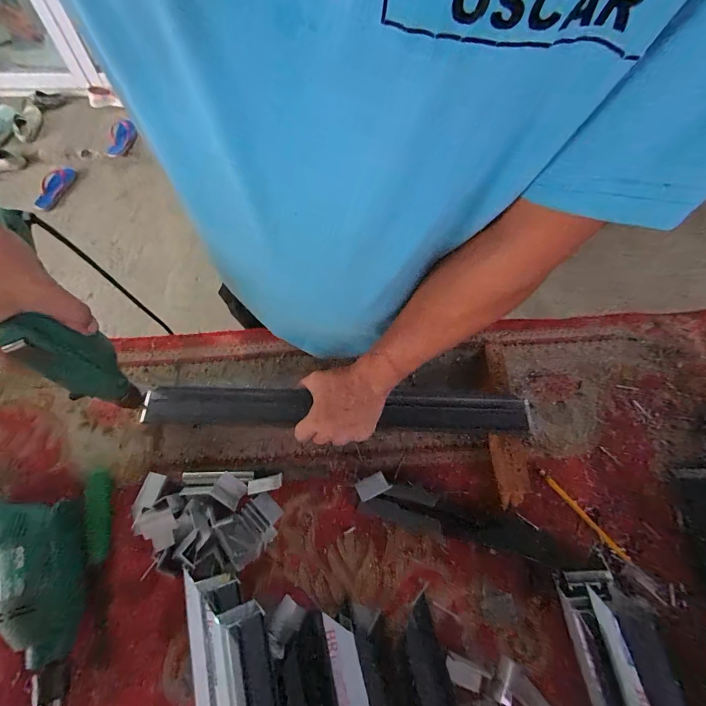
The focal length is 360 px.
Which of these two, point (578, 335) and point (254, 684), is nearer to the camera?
point (254, 684)

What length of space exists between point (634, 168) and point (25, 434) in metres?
0.70

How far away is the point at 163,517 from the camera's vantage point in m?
0.43

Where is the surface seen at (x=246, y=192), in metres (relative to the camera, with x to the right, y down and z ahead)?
(-0.075, -0.110, 0.248)

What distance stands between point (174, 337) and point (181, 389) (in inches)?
3.48

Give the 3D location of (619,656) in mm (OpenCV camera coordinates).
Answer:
(278, 321, 392)

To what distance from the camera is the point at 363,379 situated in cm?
44.1

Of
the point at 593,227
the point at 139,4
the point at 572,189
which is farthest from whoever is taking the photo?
the point at 593,227

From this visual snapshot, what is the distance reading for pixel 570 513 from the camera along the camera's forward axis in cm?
50.2

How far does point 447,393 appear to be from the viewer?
54.5 cm

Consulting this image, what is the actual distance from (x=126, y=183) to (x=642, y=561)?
2165mm

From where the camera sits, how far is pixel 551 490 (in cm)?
51.6

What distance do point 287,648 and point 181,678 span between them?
126mm

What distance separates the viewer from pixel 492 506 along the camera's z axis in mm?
495

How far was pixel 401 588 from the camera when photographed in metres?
0.45

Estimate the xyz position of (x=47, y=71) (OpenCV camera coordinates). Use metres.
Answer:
(-1.574, -1.437, 1.781)

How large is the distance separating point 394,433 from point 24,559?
0.47 m

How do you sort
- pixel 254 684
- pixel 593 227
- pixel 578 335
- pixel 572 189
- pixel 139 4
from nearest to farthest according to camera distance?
pixel 139 4, pixel 572 189, pixel 593 227, pixel 254 684, pixel 578 335

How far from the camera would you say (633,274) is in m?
0.68

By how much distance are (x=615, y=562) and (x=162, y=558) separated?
22.71 inches

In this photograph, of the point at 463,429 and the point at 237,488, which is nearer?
the point at 237,488

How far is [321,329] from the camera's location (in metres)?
0.42
